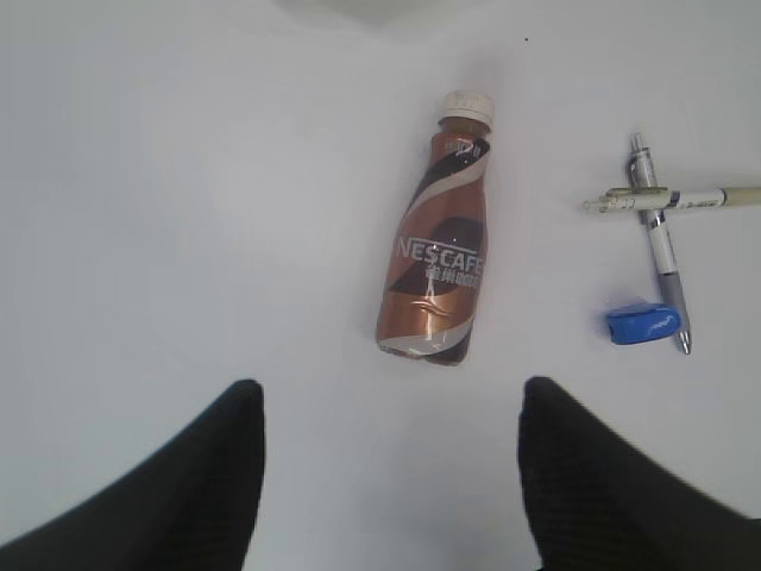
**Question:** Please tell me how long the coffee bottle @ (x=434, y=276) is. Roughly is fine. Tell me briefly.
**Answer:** around 6 in

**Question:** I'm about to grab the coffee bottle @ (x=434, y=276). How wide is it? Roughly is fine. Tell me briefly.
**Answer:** About 2 in.

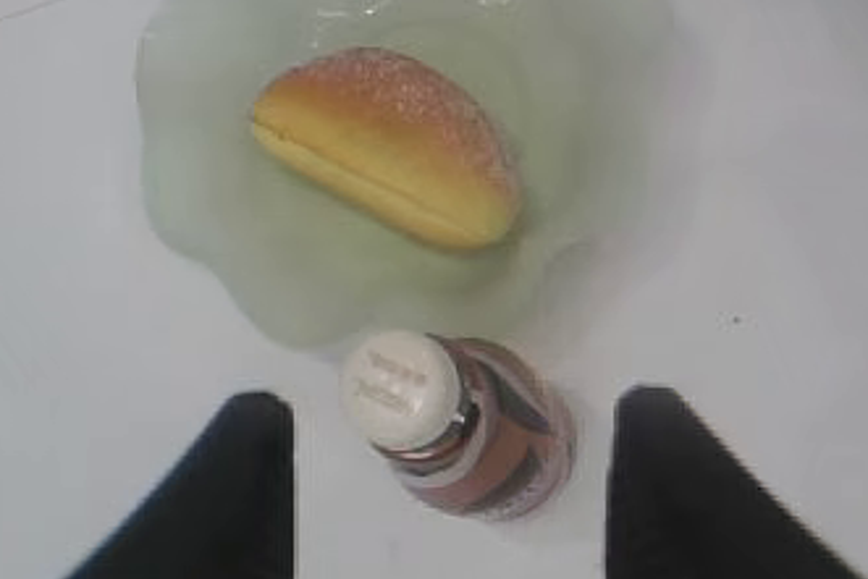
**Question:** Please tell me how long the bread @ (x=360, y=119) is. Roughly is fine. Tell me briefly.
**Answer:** around 4 in

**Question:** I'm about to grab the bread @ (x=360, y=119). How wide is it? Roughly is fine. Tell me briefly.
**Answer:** About 2 in.

